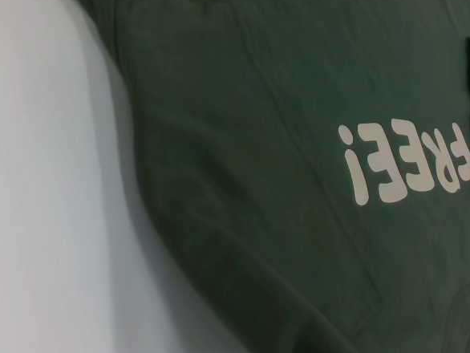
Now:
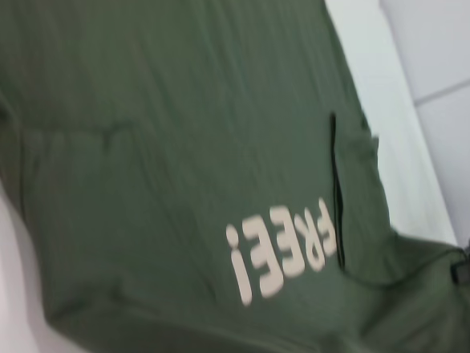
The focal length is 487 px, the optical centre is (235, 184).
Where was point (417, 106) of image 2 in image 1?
out of view
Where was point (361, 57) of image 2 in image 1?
out of view
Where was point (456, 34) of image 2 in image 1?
out of view
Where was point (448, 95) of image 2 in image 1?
out of view
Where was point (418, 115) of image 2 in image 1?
out of view
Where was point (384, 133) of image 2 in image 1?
out of view
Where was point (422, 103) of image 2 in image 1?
out of view
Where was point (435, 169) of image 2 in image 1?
out of view
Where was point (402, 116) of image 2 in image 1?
out of view
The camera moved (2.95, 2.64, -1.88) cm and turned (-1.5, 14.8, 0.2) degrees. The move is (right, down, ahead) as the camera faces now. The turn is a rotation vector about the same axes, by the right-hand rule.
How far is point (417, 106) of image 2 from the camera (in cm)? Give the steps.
Same point in image 1: out of view, so can't triangulate
Depth ≈ 85.5 cm
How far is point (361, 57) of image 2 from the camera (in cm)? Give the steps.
Same point in image 1: out of view, so can't triangulate
Depth ≈ 67.8 cm
